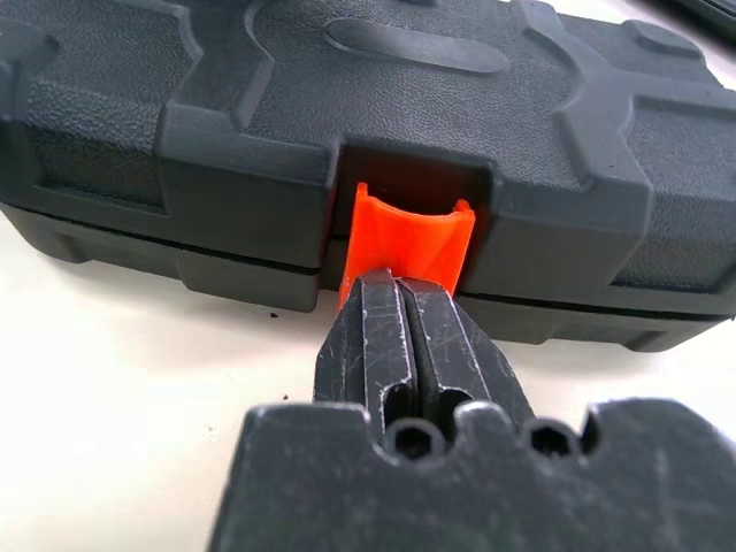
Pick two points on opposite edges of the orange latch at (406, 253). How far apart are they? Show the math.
Real size ≈ 2.5 cm
Endpoints: (349, 244), (462, 263)
Apparent size = √((462 − 349)² + (263 − 244)²) = 115 px
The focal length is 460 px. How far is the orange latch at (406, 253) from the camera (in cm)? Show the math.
Distance = focal length × real size ÷ apparent size = 460 × 2.5 ÷ 115 = 10.0 cm
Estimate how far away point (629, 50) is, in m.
0.162
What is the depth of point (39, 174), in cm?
10.4
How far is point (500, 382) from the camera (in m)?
0.064
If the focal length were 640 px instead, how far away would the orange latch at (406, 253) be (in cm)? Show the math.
Distance = focal length × real size ÷ apparent size = 640 × 2.5 ÷ 115 = 13.9 cm
